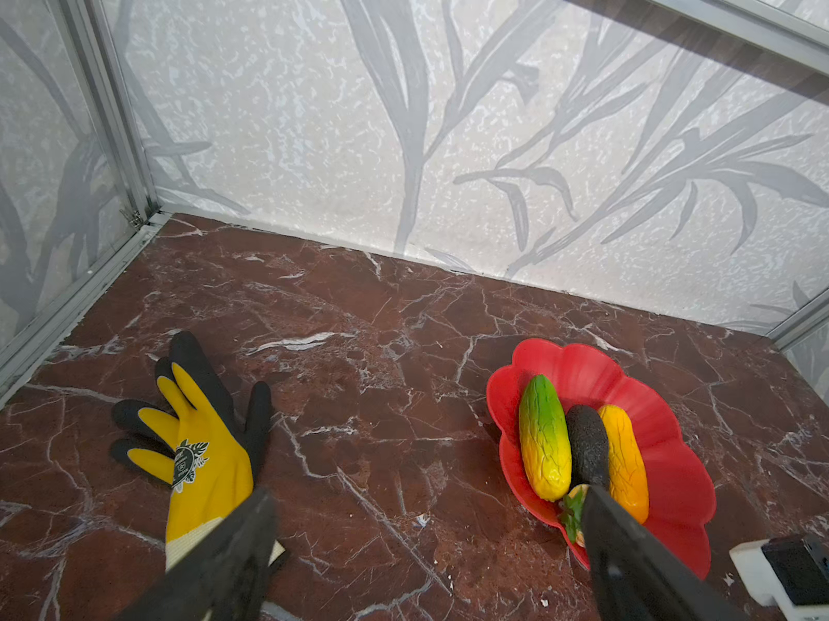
If the left side of the image is trimmed away right up to the gripper, is the avocado removed?
Answer:
no
In the camera image, the glove is present on which side of the oblong fruit at x=545, y=449: right or left?
Answer:
left
Quick one, camera's view: which side of the avocado is closer to the gripper, right or left?
Answer:
left
If the oblong fruit at x=545, y=449 is dragged toward the glove, which side of the oblong fruit at x=545, y=449 leads, left or right?
Answer:
left
